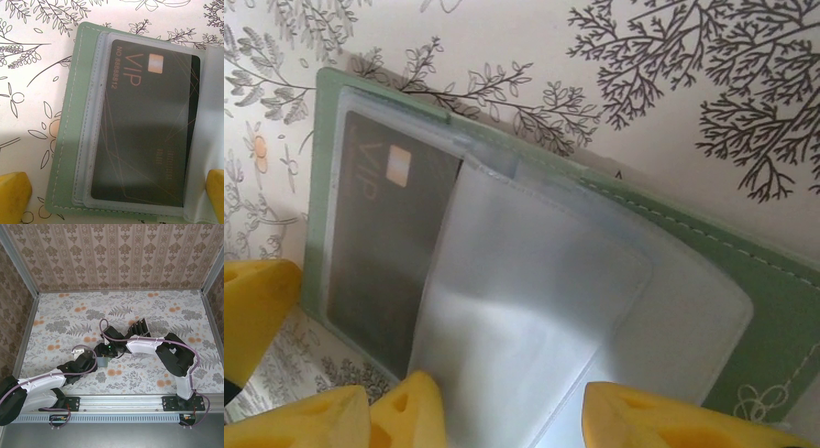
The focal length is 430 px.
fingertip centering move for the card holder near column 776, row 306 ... 2.3 inches right, 1.0 inches up.
